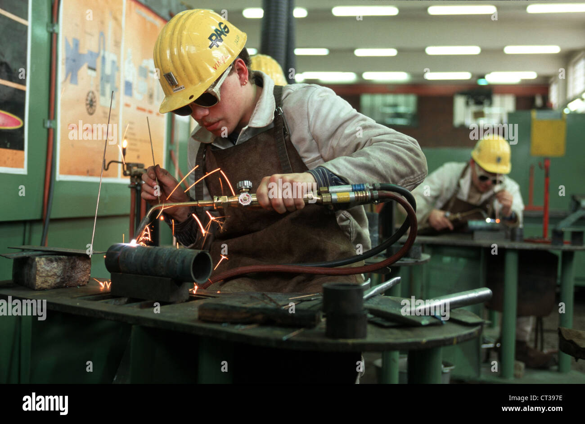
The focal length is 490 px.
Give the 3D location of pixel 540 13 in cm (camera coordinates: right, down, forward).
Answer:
(431, -345, 852)

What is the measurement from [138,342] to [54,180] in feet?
4.17

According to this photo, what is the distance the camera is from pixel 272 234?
177cm

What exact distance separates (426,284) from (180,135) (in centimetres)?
229

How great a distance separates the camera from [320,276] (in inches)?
64.0

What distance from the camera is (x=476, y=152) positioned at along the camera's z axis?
4492 millimetres

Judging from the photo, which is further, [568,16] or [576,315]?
[568,16]

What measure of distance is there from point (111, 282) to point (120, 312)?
0.76 ft

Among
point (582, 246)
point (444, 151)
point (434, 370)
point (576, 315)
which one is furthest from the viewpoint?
point (444, 151)

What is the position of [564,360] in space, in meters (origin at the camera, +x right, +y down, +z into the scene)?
(1.99, 1.09, 3.60)

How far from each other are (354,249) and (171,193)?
730 mm

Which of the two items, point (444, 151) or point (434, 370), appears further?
point (444, 151)

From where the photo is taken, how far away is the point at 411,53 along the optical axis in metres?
10.9

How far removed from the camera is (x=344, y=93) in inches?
537

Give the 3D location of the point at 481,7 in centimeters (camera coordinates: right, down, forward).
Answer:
(311, -336, 807)

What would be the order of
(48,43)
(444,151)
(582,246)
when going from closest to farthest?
(48,43) < (582,246) < (444,151)

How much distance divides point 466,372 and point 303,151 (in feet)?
8.00

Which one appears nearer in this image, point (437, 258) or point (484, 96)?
point (437, 258)

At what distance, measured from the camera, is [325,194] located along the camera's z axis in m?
1.40

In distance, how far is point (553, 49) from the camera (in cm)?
982

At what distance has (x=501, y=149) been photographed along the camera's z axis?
14.4ft

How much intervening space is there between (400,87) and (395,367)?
461 inches

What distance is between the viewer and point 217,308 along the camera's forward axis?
3.58ft
